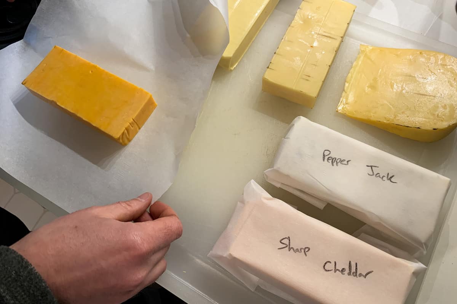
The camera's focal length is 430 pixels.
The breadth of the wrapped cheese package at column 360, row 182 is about 7cm.
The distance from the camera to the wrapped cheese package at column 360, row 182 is 40cm.
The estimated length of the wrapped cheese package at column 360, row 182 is 16cm.
